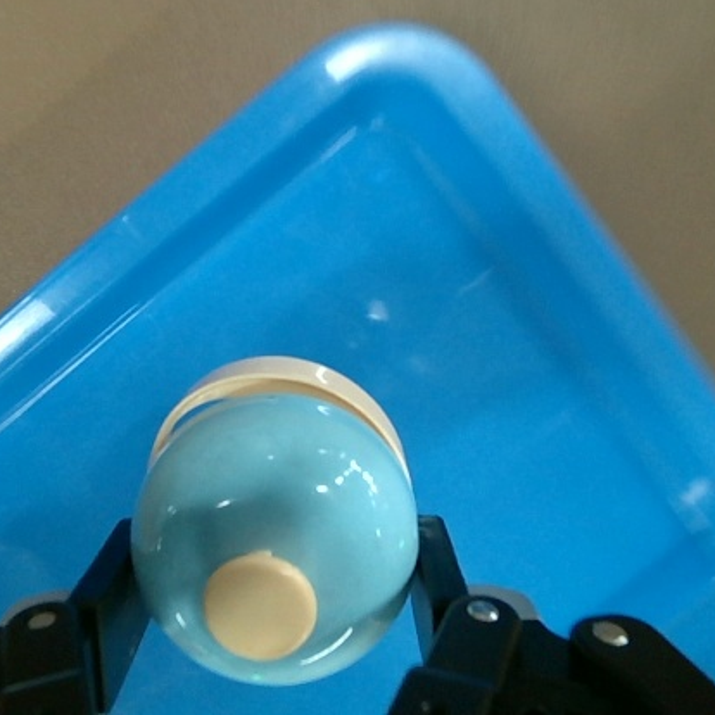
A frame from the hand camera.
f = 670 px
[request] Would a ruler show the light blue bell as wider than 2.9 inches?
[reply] no
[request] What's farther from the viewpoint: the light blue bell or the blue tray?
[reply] the blue tray
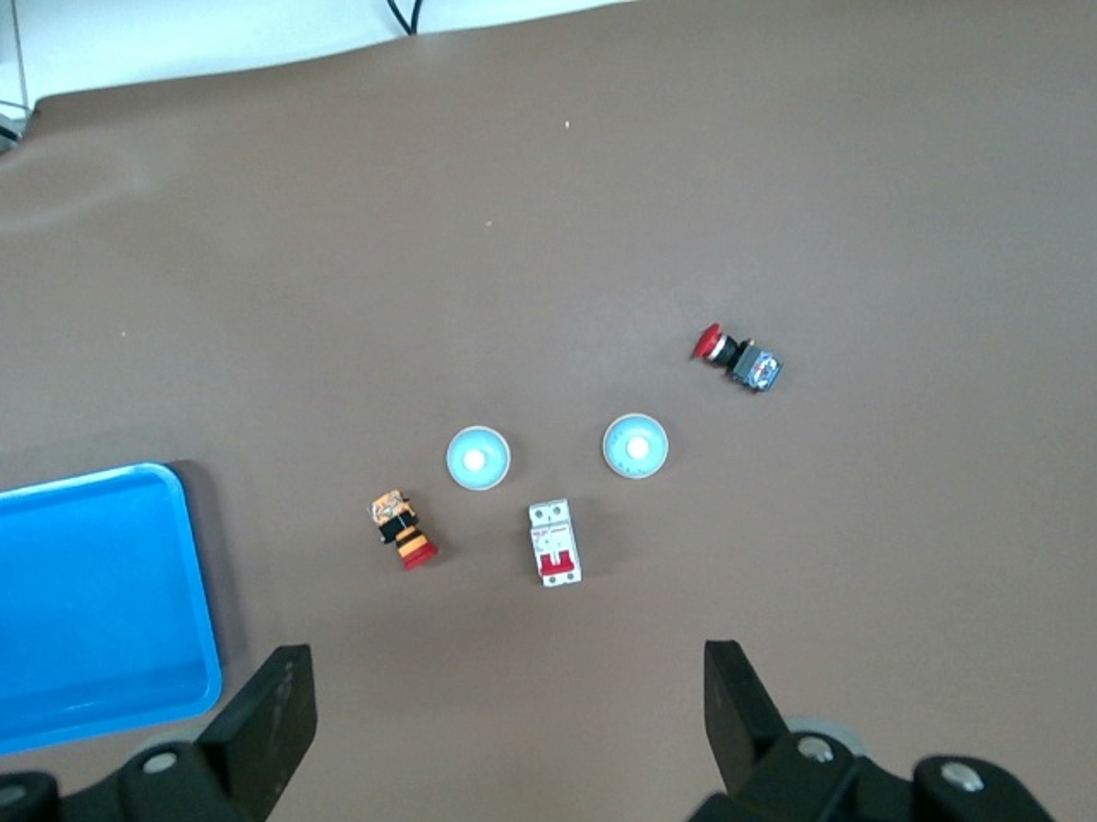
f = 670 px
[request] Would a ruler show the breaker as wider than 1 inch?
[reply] yes
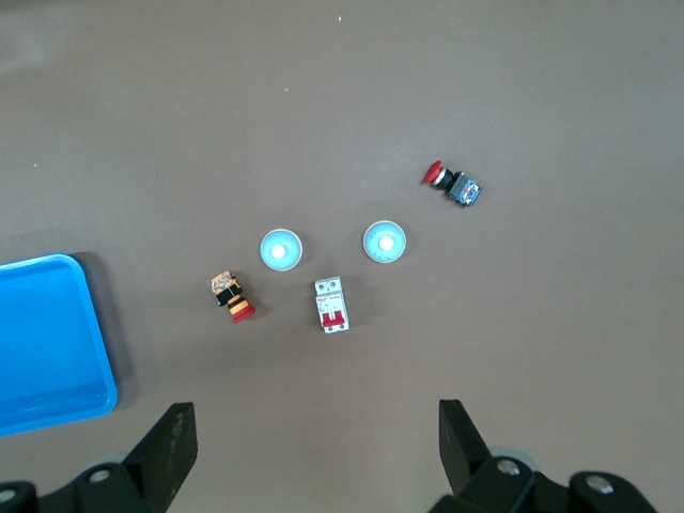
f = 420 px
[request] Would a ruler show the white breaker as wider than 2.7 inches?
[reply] no
